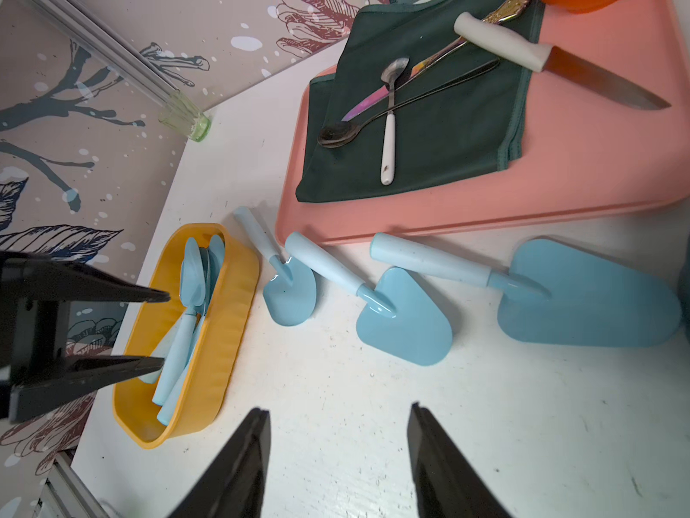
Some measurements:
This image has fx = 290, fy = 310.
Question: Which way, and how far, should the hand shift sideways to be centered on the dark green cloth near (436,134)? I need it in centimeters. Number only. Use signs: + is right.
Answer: 10.2

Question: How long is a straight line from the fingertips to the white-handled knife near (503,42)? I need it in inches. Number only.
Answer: 13.3

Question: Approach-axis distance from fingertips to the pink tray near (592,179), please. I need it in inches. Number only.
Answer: 6.3

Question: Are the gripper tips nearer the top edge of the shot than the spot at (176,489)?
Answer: yes

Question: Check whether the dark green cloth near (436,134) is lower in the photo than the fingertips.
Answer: no

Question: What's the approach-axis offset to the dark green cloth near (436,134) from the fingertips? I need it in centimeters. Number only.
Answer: 26.0

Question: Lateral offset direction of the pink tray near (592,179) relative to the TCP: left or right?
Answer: right

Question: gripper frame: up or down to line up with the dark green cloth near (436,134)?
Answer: up

